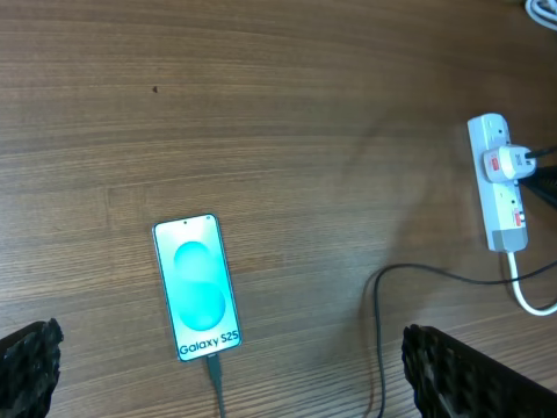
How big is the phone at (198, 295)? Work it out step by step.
Physical size ≈ 14.3 cm
Edge pixels: (183, 219), (211, 353)
Size in the image = √((211 - 183)² + (353 - 219)²) = 137 px
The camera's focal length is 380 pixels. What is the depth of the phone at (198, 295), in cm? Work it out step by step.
Depth = focal length × physical size / size in the image = 380 × 14.3 / 137 = 39.7 cm
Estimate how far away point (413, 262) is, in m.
0.503
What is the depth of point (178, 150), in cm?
41.7
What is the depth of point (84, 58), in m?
0.396
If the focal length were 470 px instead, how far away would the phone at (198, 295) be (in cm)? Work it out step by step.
Depth = focal length × physical size / size in the image = 470 × 14.3 / 137 = 49.1 cm
